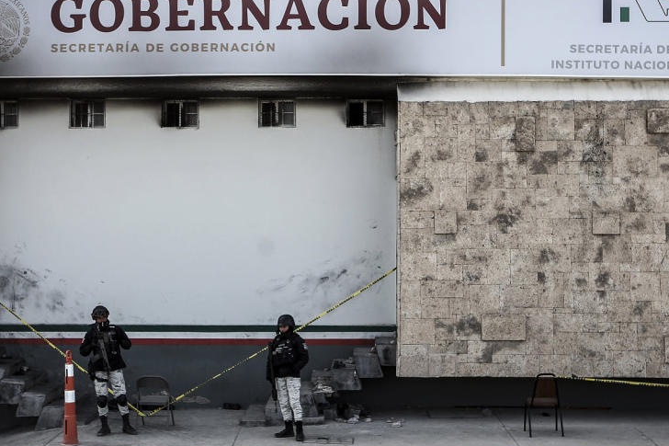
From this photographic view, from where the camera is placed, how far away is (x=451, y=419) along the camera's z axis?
13.3 metres

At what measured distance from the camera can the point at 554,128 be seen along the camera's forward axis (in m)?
13.1

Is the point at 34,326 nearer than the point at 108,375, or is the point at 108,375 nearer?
the point at 108,375

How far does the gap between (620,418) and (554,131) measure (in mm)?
4703

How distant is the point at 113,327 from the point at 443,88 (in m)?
6.21

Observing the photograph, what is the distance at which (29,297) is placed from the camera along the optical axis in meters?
14.5

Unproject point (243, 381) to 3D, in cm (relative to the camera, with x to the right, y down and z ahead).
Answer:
(-154, 269, 1424)

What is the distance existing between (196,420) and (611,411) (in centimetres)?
682

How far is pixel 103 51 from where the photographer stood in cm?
1355

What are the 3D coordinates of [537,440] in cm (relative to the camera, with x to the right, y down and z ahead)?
(287, 307, 1176)

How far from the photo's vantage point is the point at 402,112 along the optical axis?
43.1 feet

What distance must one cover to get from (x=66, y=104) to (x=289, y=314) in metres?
5.42

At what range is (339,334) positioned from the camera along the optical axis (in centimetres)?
1418

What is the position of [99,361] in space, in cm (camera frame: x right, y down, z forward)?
(-338, 200, 1212)

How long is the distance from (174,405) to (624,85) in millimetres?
9017

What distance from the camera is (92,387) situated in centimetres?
1434

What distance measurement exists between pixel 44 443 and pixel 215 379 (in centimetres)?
325

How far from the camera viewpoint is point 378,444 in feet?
37.8

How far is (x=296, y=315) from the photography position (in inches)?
562
